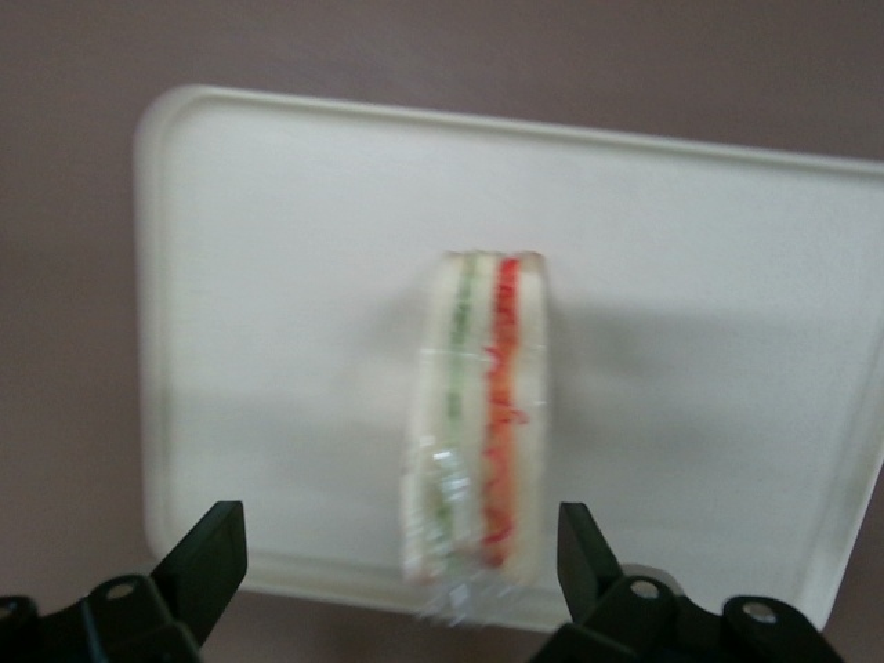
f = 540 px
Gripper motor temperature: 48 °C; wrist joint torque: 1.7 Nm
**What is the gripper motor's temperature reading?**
The gripper motor temperature reads 48 °C.

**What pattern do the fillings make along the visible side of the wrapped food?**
They make long stripes, one green and one red-orange, between pale layers.

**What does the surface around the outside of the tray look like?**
It is a plain, dull brownish surface.

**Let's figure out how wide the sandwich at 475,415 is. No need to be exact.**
The width of the sandwich at 475,415 is 5 cm.

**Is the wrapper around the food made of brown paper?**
No, the wrapper is clear and see-through, like plastic.

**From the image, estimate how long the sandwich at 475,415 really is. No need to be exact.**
At full length, the sandwich at 475,415 measures close to 14 cm.

